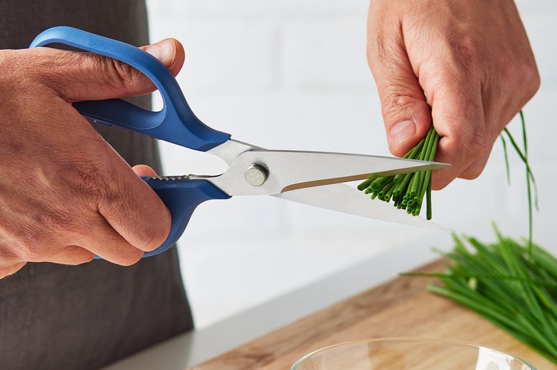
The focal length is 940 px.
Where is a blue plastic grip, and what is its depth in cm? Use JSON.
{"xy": [130, 113], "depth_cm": 45.5}
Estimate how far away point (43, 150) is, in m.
0.42
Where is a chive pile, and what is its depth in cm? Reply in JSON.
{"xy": [406, 182], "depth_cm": 45.2}
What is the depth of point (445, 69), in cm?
49.1
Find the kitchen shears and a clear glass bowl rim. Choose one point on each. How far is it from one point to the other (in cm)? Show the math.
Kitchen shears: at (240, 156), depth ≈ 46.4 cm
Clear glass bowl rim: at (410, 340), depth ≈ 46.3 cm
Difference in the image plane ≈ 12.4 cm
Depth difference = 46.4 − 46.3 = 0.1 cm
Total distance = √(difference in the image plane² + depth difference²) = √(12.4² + 0.1²) = 12.4 cm
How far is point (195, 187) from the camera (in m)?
0.47
